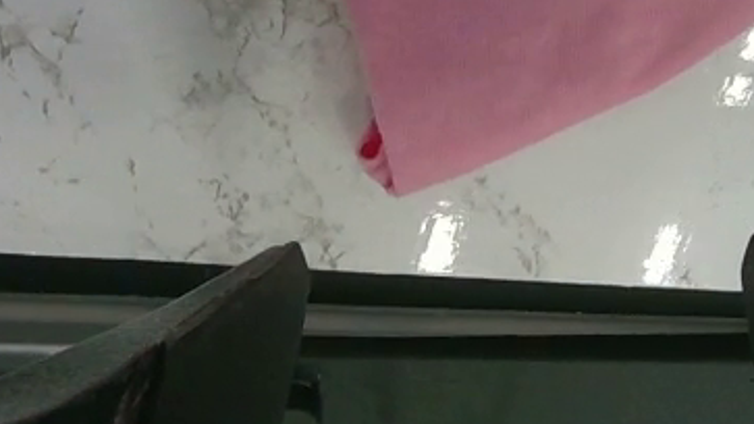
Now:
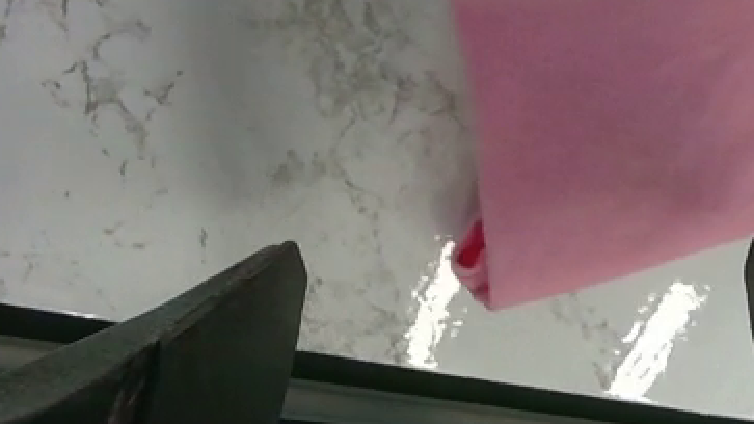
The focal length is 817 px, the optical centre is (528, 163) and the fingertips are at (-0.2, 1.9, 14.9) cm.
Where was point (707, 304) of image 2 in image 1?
[603, 173]
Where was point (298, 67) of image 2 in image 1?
out of view
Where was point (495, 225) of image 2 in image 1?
[387, 116]
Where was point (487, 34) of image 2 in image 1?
out of view
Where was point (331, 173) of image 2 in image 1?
[237, 91]
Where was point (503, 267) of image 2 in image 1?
[401, 154]
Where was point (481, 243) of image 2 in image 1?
[378, 135]
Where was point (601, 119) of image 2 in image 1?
[467, 8]
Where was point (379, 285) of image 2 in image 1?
[301, 194]
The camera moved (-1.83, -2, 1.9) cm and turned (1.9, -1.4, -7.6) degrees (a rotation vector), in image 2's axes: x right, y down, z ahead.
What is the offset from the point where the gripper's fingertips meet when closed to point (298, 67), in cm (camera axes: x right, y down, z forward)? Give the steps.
In image 1: out of view, so can't triangulate
Estimated depth: about 14.8 cm
Right of the camera = (x - centre x) * depth / focal length = (298 - 528) * 14.8 / 817 = -4.2 cm
Down from the camera = (y - centre y) * depth / focal length = (67 - 163) * 14.8 / 817 = -1.7 cm
From the fingertips = (right, down, depth) - fingertips = (-4.2, -1.7, 14.8) - (-0.2, 1.9, 14.9) = (-4.0, -3.6, -0.1) cm
Would the fingertips close on that exact spot? no
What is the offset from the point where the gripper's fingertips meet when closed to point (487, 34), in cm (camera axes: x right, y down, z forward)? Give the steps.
In image 1: out of view, so can't triangulate
Estimated depth: about 15.0 cm
Right of the camera = (x - centre x) * depth / focal length = (487 - 528) * 15.0 / 817 = -0.8 cm
Down from the camera = (y - centre y) * depth / focal length = (34 - 163) * 15.0 / 817 = -2.4 cm
From the fingertips = (right, down, depth) - fingertips = (-0.8, -2.4, 15.0) - (-0.2, 1.9, 14.9) = (-0.6, -4.3, 0.1) cm
Would the fingertips close on that exact spot? no
